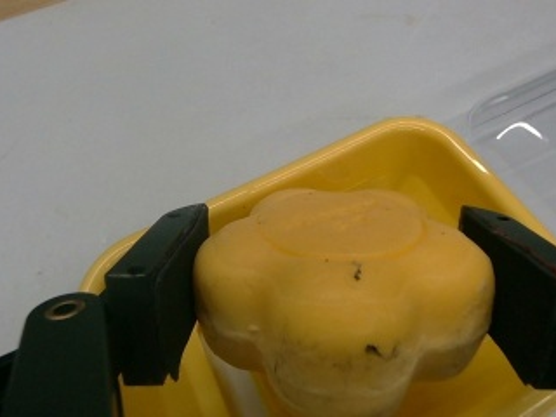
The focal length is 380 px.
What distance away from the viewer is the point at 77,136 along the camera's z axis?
0.184 meters

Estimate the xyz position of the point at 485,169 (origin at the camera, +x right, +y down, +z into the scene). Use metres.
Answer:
(0.065, -0.012, 0.115)

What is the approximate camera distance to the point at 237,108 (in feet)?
0.604

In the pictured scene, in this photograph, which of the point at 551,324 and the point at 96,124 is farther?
the point at 96,124

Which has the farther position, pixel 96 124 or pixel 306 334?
pixel 96 124

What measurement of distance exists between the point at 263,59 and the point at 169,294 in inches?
6.29

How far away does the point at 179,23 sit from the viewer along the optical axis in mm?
219

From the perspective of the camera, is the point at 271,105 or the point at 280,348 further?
the point at 271,105

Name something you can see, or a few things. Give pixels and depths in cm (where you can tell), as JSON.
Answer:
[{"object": "yellow tray", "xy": [438, 152], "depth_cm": 12.4}, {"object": "yellow flower-shaped block", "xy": [344, 278]}]

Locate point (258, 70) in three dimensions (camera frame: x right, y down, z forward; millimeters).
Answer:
(-10, -71, 195)

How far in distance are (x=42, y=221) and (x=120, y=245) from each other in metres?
0.078

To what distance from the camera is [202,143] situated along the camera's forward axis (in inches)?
6.92

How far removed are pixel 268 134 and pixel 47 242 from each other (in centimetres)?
10.3

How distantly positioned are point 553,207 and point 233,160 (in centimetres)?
13.3

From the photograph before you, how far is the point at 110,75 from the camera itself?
203 millimetres

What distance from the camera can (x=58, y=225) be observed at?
6.34 inches

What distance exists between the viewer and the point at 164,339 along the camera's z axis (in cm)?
6.8

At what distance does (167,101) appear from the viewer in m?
0.190
